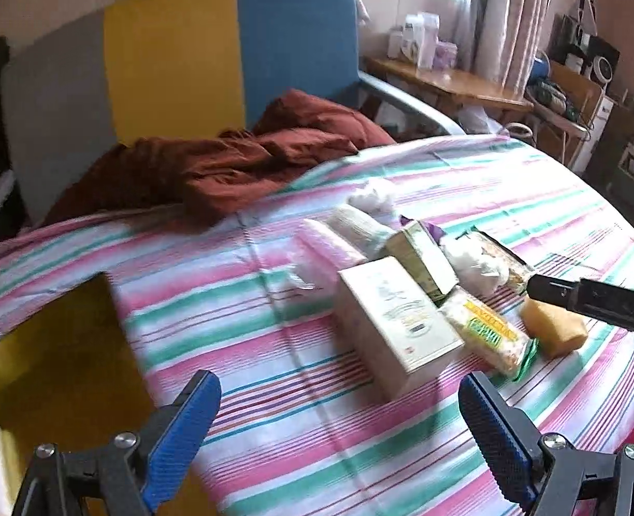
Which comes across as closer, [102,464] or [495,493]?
[102,464]

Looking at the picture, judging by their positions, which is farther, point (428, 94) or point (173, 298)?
point (428, 94)

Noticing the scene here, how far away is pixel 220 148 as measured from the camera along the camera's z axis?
368 mm

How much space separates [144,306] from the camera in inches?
10.64

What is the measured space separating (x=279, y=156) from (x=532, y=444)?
1.318ft

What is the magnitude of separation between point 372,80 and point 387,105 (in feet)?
1.524

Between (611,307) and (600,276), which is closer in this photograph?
(611,307)

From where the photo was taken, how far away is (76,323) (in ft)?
0.755

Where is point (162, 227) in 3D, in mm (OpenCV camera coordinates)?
(-185, -39, 350)

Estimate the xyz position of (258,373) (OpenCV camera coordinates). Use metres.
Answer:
(-0.046, 0.088, 0.230)

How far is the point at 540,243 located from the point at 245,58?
841 mm

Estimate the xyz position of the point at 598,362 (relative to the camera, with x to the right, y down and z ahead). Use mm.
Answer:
(305, 108, 230)

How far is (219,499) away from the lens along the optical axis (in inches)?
6.30

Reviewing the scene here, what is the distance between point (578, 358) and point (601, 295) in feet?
0.645

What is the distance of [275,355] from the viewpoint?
0.797 feet

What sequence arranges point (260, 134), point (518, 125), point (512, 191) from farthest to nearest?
point (518, 125) > point (260, 134) > point (512, 191)

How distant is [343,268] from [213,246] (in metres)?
0.149

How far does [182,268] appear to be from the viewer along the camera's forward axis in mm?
305

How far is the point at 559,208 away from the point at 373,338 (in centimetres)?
48.1

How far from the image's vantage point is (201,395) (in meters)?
0.100

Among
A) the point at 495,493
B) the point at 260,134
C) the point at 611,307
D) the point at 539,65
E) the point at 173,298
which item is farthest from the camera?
the point at 539,65

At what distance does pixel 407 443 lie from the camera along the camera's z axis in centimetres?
19.3

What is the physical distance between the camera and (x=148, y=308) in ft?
0.884
